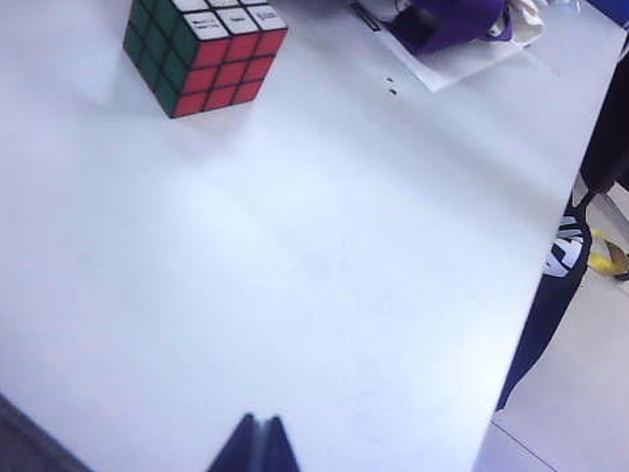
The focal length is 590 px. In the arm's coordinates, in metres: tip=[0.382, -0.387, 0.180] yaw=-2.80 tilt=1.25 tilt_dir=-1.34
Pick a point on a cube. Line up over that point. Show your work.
Cube: pixel (203, 34)
Going straight down, the gripper lands: below the picture
Error right in the picture ~ -0.023 m
Error up in the picture ~ 0.203 m
Picture right, in the arm's axes = (cos(yaw), sin(yaw)) = (cos(-2.80), sin(-2.80)) = (-0.942, -0.335)
Picture up, in the arm's axes = (-sin(yaw), cos(yaw)) = (0.335, -0.942)
Move = error right * picture right + error up * picture up = -0.023 * (-0.942, -0.335) + 0.203 * (0.335, -0.942) = (0.090, -0.184) m
Goal = tip + move = (0.382, -0.387) + (0.090, -0.184) = (0.472, -0.571) m
Length of the move = sqrt(0.090**2 + (-0.184)**2) = 0.205 m
Already lined up (within 0.02 m)? 0.205 >= 0.02, so no
